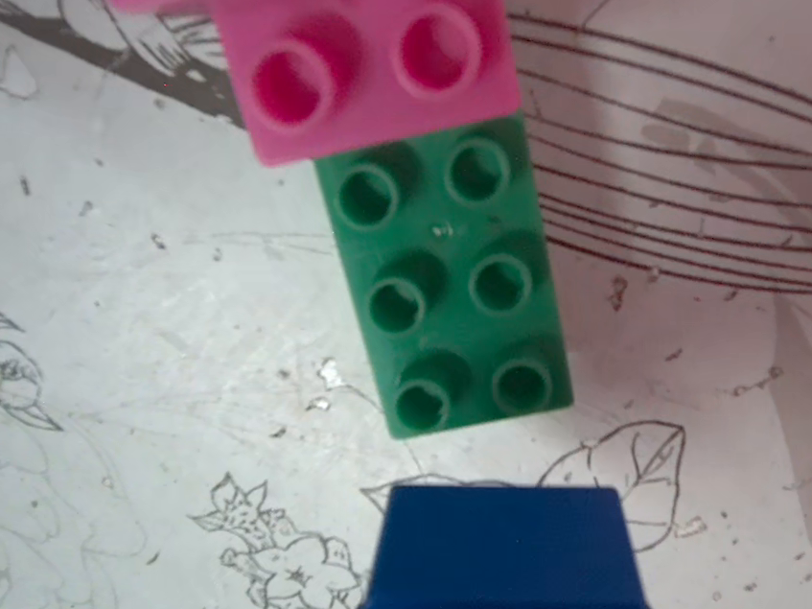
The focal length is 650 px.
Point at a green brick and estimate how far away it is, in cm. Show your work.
Pixel: (435, 209)
Endpoints: (354, 302), (548, 259)
Size in pixels = √((548 - 354)² + (302 - 259)²) = 199 px
Physical size ≈ 3.0 cm
Depth = focal length · physical size / size in pixels = 650 · 3.0 / 199 = 9.8 cm
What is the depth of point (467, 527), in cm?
8.3
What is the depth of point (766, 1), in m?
0.106
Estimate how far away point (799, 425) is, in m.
0.130
